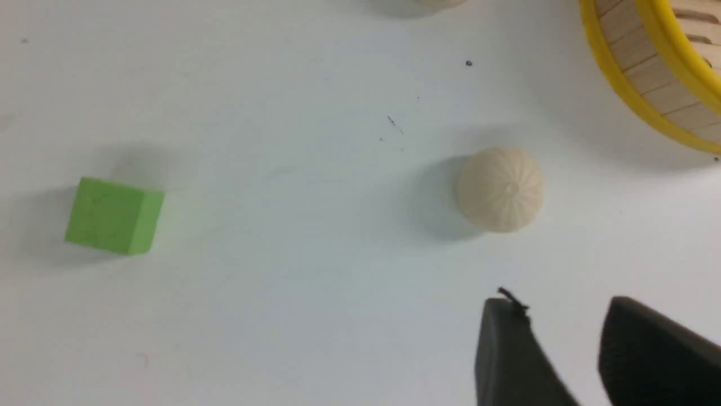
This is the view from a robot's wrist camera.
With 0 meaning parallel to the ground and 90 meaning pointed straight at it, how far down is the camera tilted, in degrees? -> 84 deg
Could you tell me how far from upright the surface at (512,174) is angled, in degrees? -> 70 deg
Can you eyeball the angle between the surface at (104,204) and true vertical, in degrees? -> 86 deg
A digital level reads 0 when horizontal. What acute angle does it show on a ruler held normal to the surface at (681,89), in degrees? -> 3 deg
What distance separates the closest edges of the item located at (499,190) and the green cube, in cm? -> 17.5 cm
